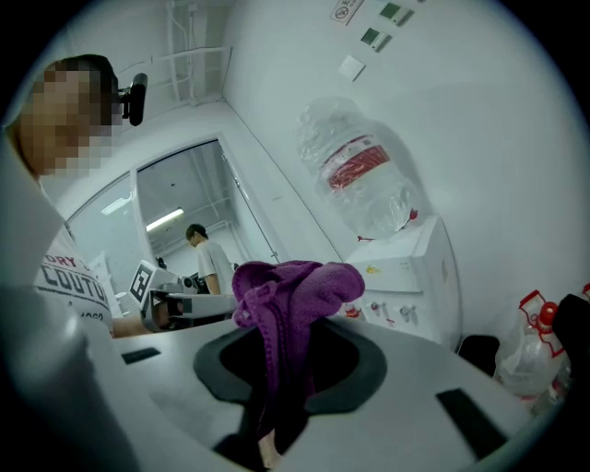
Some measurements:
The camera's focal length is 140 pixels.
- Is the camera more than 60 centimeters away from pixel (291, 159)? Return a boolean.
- true
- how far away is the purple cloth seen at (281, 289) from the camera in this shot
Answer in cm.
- 8.7 centimeters
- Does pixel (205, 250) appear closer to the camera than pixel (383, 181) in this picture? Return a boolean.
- false
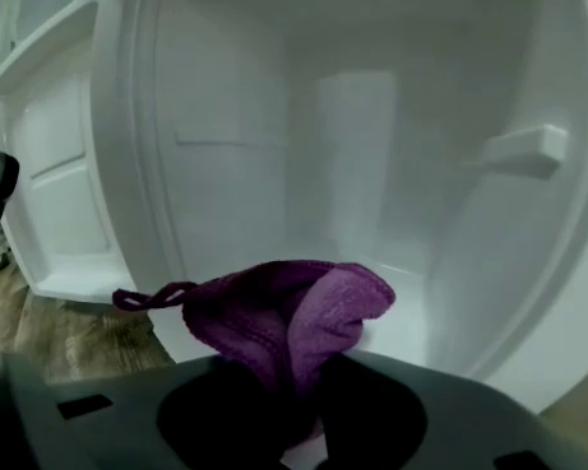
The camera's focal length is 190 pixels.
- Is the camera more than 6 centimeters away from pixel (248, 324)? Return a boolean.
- true
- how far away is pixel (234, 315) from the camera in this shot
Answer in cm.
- 8.7 centimeters
